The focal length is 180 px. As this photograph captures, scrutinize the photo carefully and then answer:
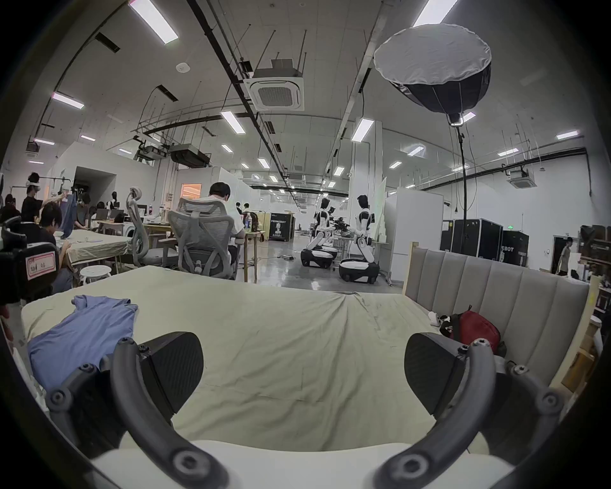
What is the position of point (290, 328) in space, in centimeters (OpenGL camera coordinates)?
(-5.8, -32.8, -66.1)

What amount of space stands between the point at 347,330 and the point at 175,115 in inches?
331.00

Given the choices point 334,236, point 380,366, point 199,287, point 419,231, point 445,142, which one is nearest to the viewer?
point 380,366

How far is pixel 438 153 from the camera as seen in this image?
5.83 m

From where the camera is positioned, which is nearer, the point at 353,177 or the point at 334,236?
the point at 334,236

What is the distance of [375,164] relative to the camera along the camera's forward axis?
5.65m

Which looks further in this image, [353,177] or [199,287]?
[353,177]

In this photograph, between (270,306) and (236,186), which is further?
(236,186)

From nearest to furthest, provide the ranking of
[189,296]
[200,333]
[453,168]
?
[200,333] < [189,296] < [453,168]

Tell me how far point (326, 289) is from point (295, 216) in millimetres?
5564

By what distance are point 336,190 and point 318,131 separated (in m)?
2.71

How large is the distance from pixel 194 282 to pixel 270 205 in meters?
7.20

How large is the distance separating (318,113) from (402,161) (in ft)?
13.81

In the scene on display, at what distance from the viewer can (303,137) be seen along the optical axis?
6758 millimetres

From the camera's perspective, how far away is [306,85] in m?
3.88

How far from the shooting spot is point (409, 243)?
294.1cm

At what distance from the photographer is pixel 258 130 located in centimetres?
443.7

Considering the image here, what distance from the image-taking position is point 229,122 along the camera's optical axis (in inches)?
142.23

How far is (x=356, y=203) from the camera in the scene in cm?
588.4

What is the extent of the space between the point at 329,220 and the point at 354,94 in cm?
316.9

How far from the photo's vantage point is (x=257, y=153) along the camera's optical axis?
7.04m

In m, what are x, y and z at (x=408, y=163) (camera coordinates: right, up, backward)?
(4.612, 3.641, -6.759)

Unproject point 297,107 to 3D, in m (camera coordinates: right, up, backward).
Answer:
(-0.166, 2.706, -2.901)
